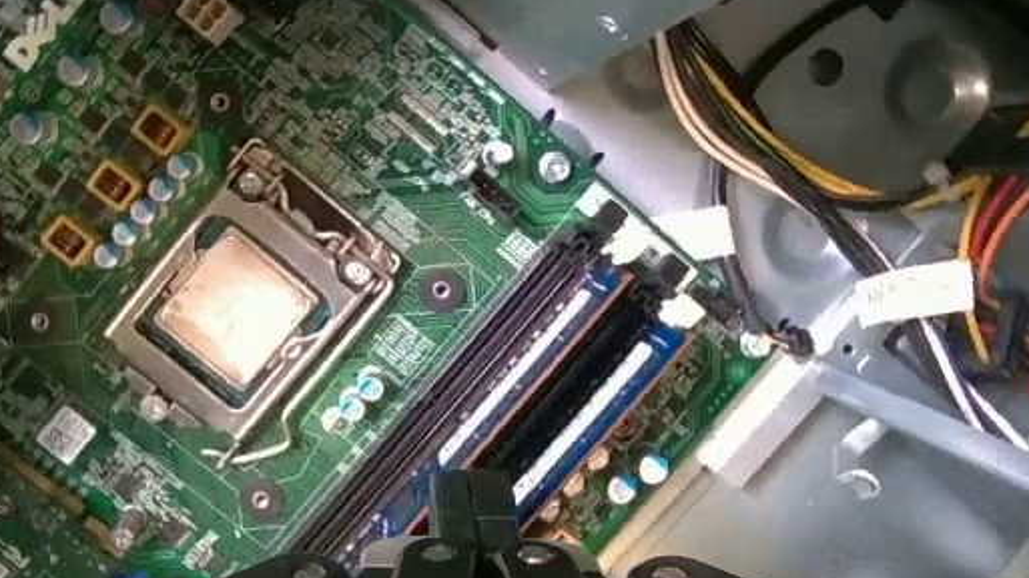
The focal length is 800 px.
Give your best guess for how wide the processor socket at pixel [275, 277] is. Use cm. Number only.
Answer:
6.6
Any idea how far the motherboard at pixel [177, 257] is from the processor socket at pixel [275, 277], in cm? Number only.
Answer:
2.6
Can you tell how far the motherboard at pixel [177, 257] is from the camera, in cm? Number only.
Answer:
20.3
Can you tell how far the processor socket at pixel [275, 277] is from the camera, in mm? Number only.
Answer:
202
